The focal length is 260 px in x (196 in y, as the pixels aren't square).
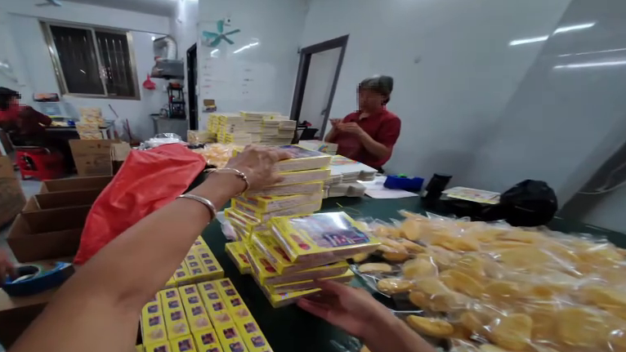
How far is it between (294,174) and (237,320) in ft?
0.997

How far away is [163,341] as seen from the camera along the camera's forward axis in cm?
24.9

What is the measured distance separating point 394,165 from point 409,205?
102.9 cm

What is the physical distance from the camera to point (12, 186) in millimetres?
1505

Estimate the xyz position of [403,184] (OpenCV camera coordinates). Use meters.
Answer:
(0.375, 0.061, 1.286)

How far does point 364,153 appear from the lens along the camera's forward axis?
5.818 ft

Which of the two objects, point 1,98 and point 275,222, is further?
point 1,98

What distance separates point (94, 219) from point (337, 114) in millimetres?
2903

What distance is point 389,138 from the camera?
180.5cm

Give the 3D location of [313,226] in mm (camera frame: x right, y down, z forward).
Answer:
(0, 107, 416)

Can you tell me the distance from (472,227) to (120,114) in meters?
5.480

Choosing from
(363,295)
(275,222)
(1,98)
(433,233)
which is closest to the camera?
(363,295)

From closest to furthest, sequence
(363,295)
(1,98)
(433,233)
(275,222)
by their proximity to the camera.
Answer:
1. (363,295)
2. (275,222)
3. (433,233)
4. (1,98)

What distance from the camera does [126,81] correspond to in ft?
13.169

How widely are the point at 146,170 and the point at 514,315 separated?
0.977 metres

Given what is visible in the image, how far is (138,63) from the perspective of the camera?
151.75 inches

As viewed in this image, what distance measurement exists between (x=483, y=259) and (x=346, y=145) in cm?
137.2

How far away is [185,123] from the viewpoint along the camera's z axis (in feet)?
11.789

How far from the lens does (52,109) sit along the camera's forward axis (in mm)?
3224

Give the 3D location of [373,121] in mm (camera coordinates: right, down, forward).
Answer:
(339, -430, 1821)

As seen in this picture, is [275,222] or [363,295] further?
[275,222]

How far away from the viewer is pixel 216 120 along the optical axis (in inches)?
69.14

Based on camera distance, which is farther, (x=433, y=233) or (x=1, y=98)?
(x=1, y=98)
